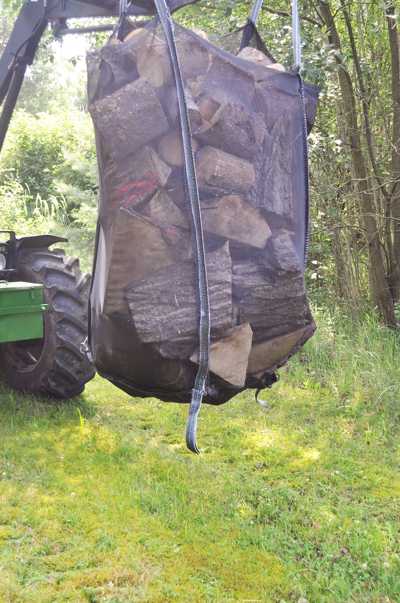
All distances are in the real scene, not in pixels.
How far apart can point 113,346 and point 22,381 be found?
9.20 ft

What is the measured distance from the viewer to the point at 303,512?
2.84 metres

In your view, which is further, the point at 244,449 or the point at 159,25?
the point at 244,449

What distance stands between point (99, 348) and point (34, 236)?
277 centimetres

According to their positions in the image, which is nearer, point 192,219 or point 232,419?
point 192,219

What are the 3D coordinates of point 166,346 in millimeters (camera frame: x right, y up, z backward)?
(-81, -110, -1444)

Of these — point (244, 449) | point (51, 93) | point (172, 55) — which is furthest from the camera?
point (51, 93)

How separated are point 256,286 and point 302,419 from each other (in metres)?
2.63

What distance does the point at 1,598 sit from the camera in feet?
7.12

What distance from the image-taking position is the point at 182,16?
5.55 m

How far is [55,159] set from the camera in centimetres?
1299

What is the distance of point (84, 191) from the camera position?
10.7 metres

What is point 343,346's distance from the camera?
15.5ft

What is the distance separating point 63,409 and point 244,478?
147 cm

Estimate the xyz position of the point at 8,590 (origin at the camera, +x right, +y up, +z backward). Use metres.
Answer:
(-0.71, -1.07, -2.22)

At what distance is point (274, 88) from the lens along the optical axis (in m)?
1.66

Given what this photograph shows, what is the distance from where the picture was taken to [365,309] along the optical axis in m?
5.45

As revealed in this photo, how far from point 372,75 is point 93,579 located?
4811 millimetres

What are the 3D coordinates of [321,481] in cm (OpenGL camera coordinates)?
(64, -95, -313)

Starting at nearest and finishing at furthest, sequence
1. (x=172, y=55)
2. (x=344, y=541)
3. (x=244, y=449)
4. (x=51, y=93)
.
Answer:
(x=172, y=55)
(x=344, y=541)
(x=244, y=449)
(x=51, y=93)

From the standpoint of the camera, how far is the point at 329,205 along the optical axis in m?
5.49

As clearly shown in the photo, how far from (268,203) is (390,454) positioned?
234cm

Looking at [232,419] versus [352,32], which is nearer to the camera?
[232,419]
